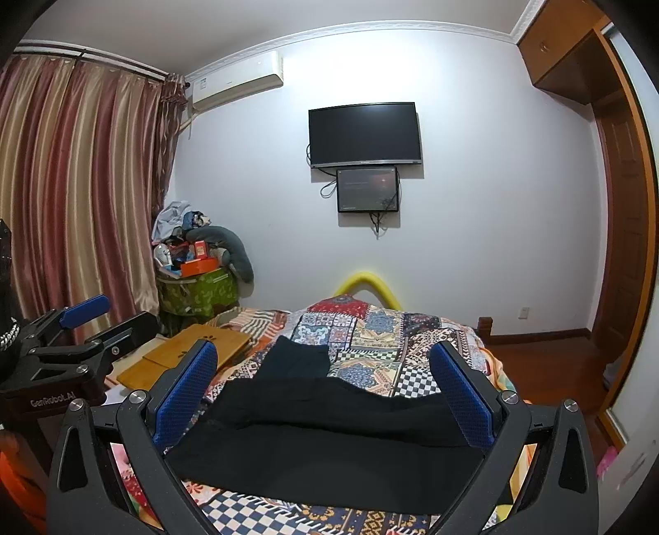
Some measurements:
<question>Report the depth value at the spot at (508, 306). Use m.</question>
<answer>1.479</answer>
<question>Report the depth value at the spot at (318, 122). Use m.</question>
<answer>1.484</answer>
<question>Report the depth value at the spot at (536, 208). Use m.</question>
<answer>1.263</answer>
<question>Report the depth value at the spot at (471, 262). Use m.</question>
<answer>1.497</answer>
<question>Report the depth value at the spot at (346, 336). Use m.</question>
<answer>0.863</answer>
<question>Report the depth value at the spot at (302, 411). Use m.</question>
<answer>0.444</answer>
